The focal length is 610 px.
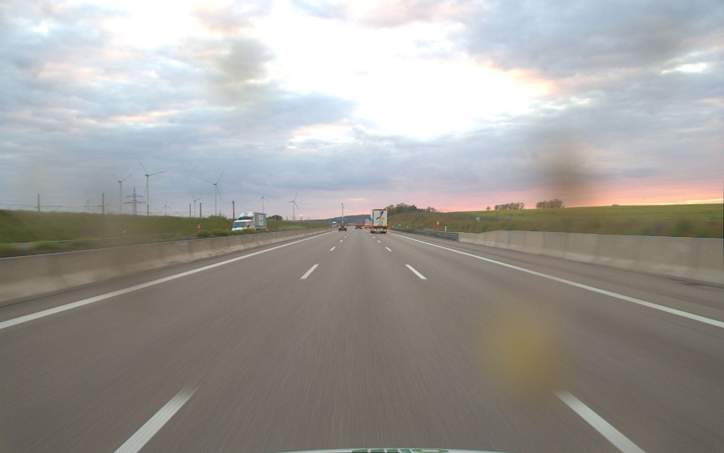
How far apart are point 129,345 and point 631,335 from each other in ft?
21.6

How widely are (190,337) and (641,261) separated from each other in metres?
16.7

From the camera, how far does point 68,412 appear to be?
480 centimetres

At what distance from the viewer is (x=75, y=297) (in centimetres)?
1197

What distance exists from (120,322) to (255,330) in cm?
216

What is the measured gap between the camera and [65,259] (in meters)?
13.5

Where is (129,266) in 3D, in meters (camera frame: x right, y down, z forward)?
(-6.69, 1.17, 17.11)

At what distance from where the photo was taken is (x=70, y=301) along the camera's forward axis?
1124 centimetres

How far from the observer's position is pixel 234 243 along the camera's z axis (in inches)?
1248

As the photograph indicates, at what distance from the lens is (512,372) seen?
6203 mm

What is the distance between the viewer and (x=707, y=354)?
284 inches

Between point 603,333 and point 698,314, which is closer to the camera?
point 603,333

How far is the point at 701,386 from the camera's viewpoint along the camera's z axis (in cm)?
572

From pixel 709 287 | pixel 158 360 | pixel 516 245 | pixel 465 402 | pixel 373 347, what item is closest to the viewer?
pixel 465 402

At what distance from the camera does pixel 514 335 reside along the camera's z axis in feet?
27.3

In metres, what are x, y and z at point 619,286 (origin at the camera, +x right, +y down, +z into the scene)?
(6.24, 1.50, 15.10)

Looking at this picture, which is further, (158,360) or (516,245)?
(516,245)

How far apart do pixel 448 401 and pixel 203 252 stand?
21.2 meters

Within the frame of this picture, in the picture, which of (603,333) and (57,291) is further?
(57,291)

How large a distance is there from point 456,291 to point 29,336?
8.56 m

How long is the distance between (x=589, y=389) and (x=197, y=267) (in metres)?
16.2

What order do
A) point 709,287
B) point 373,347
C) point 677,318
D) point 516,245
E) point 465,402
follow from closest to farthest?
point 465,402, point 373,347, point 677,318, point 709,287, point 516,245

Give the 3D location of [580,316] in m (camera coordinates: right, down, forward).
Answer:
(3.49, 1.47, 9.97)
